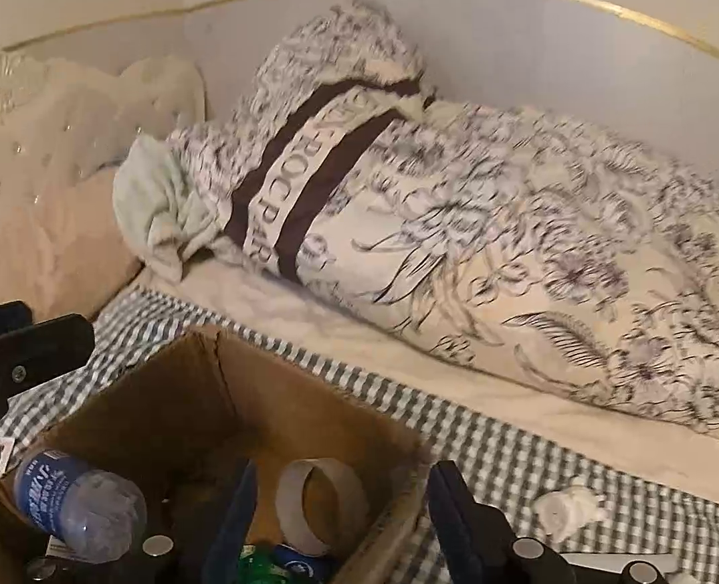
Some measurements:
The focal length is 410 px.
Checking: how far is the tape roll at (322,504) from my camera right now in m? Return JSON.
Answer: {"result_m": 0.335}
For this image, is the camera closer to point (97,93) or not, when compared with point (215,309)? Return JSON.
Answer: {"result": false}
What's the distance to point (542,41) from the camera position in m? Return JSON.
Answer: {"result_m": 0.868}
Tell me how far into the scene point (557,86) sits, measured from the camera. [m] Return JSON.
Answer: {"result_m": 0.912}
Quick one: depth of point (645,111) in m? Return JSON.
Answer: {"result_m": 0.811}
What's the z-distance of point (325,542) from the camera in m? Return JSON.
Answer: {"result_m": 0.306}
